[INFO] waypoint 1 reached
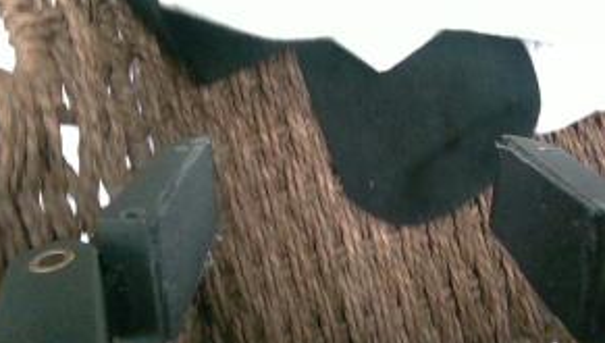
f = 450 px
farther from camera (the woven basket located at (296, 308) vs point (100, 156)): the woven basket located at (296, 308)
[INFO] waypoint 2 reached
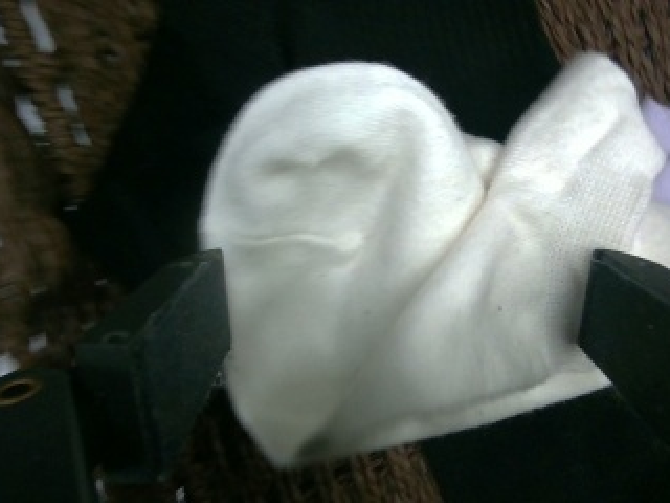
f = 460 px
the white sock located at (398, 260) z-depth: 10 centimeters
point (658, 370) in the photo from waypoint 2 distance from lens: 7 centimeters
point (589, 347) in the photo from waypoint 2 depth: 9 centimeters
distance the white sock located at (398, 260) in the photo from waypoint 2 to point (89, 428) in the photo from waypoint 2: 6 centimeters
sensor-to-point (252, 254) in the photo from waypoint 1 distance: 19 centimeters
